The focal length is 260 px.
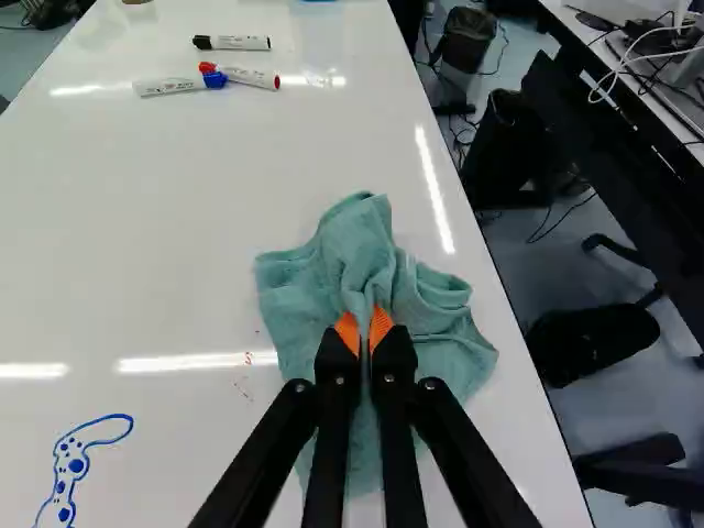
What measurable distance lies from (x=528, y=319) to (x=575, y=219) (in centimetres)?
67.6

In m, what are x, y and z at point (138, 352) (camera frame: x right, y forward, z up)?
(-0.176, 0.203, -0.060)

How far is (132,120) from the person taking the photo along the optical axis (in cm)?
31.9

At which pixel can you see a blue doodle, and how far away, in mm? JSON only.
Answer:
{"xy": [77, 464], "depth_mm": 168}

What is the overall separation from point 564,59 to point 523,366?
75.4 cm

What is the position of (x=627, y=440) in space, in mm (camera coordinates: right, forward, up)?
(933, 892, -581)

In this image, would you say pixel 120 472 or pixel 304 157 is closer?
pixel 120 472

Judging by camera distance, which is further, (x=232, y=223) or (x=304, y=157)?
(x=304, y=157)

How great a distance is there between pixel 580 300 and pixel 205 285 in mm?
1405

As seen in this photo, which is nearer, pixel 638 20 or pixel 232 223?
pixel 232 223

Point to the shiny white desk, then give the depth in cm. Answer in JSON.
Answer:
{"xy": [165, 243], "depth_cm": 24.6}

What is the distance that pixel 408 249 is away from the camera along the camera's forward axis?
10.32 inches

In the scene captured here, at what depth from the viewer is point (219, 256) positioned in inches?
9.60

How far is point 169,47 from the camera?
1.313 ft

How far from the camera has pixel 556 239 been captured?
126.8 cm

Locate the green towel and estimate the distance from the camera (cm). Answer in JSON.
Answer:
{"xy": [312, 286], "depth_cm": 21.9}

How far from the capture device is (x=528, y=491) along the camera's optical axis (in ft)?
0.588

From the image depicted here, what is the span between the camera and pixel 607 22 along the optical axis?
1.828ft

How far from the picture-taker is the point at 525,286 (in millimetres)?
1143

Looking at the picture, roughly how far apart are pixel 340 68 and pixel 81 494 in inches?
21.35
